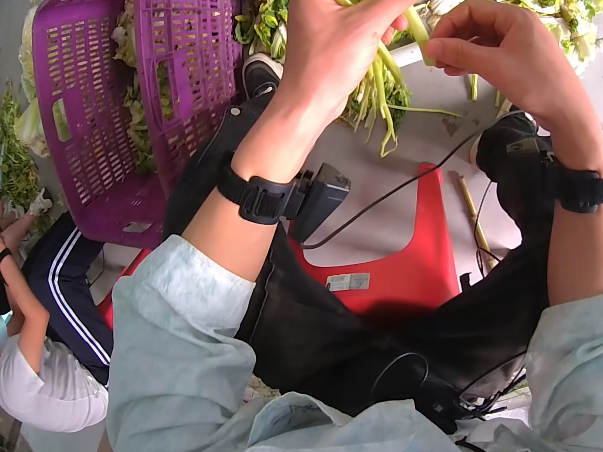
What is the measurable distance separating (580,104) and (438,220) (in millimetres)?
478

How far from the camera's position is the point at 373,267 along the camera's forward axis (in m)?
0.500

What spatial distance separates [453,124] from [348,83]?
61.9 cm

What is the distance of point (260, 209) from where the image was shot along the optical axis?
23.0 cm

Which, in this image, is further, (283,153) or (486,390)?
(486,390)

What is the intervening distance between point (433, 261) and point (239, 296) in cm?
37.2

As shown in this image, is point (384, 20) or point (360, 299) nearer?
point (384, 20)

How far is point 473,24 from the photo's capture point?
17.8cm

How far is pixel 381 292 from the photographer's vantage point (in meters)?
0.462

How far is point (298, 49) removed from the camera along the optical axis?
0.174 meters

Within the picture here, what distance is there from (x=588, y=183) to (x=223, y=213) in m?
0.285

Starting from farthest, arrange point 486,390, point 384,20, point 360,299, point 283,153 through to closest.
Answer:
point 360,299
point 486,390
point 283,153
point 384,20

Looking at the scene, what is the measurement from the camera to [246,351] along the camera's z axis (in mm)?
289

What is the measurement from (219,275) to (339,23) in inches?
8.25

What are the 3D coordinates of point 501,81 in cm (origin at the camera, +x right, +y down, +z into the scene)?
(13.7, -10.5, 16.2)

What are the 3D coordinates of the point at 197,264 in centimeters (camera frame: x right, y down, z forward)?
(-8.7, 3.1, 23.9)

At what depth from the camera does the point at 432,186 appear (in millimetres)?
677

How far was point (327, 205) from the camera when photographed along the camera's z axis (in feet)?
0.841

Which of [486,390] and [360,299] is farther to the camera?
[360,299]

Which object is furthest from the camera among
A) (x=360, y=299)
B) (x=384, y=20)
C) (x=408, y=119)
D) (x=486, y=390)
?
(x=408, y=119)

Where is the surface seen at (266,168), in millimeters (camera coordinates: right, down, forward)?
(-26, -41, 215)

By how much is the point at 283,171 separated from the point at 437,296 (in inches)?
14.51

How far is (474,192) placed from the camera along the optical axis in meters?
0.735
